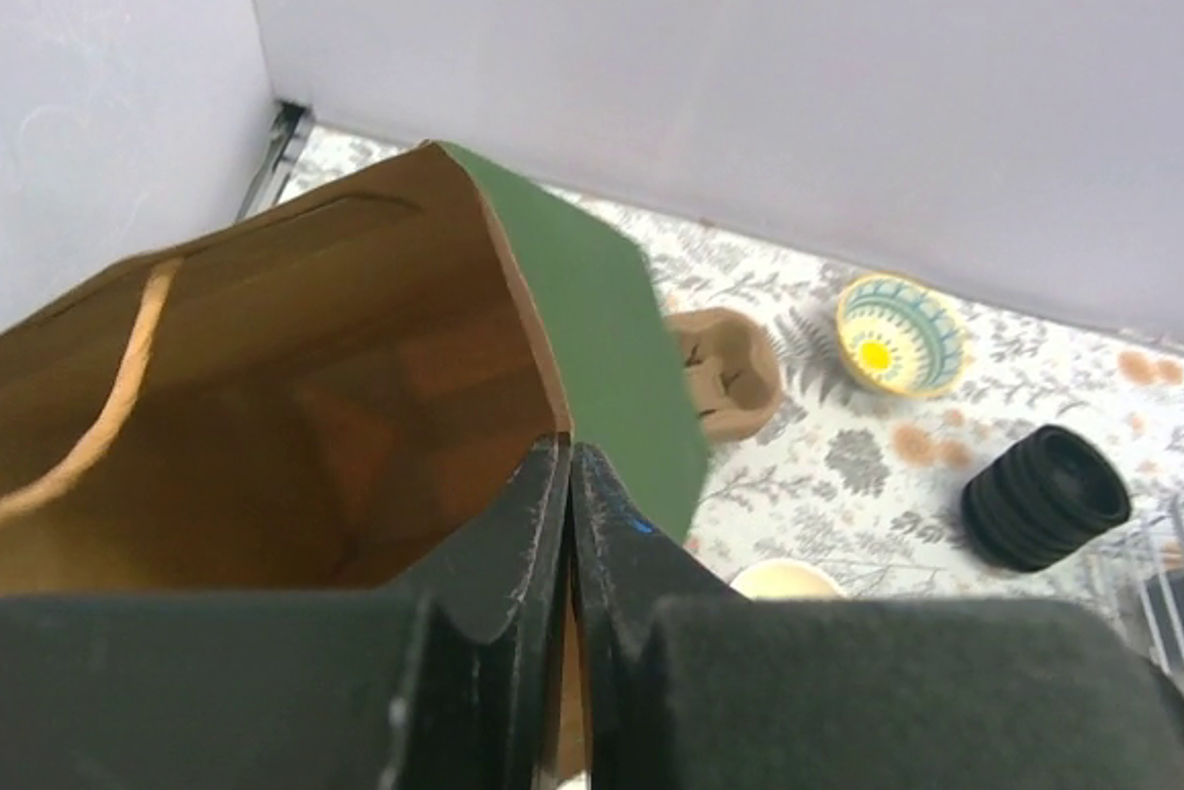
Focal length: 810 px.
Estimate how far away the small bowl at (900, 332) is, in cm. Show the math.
True span ≈ 11.5 cm
Edge pixels: (836, 318), (964, 354)
Span in pixels = √((964 − 836)² + (354 − 318)²) = 133 px
Depth = focal length × true span / span in pixels = 810 × 11.5 / 133 = 70.0 cm
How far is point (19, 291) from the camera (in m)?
0.448
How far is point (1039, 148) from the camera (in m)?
0.670
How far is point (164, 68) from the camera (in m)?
0.547
